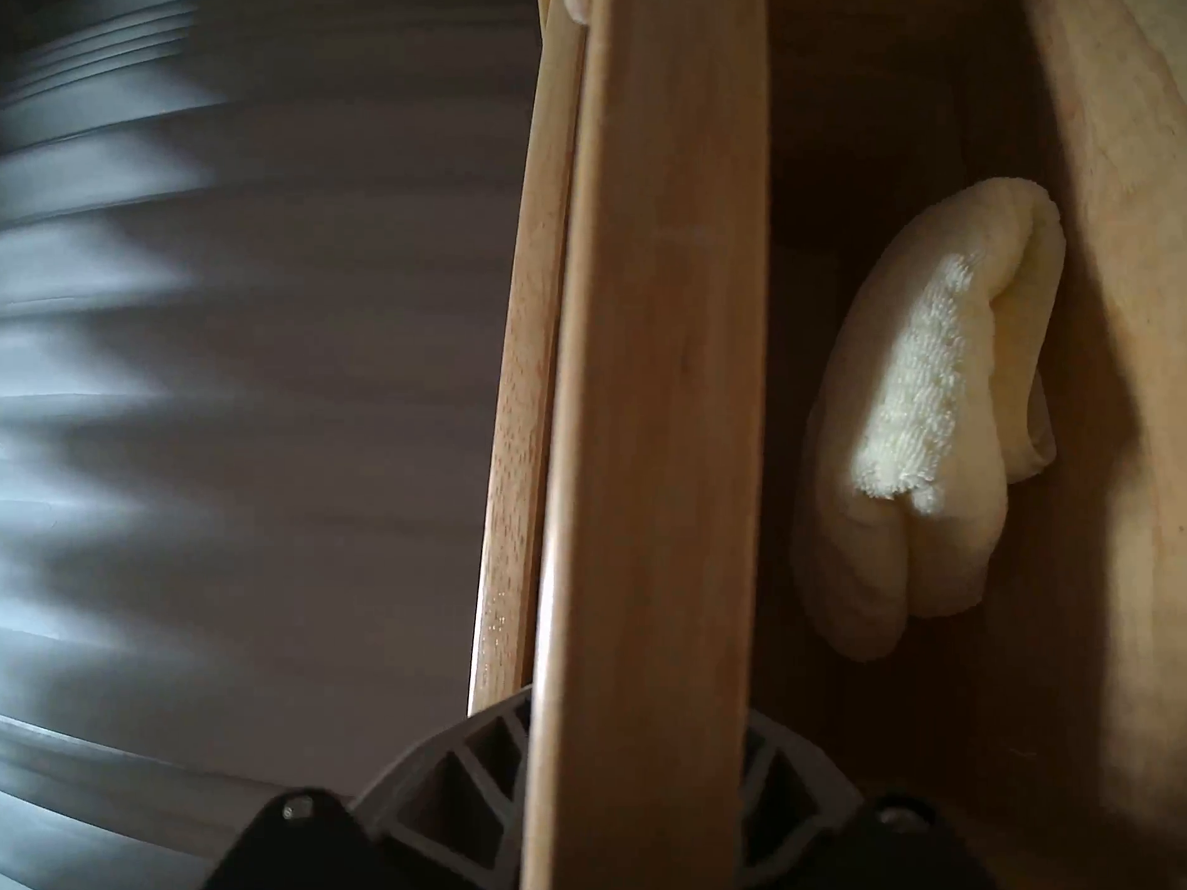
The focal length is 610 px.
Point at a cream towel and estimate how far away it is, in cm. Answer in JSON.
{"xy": [928, 415], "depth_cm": 18.4}
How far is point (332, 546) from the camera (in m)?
1.037
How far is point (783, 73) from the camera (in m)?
0.304
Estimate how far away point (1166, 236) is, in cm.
16.6
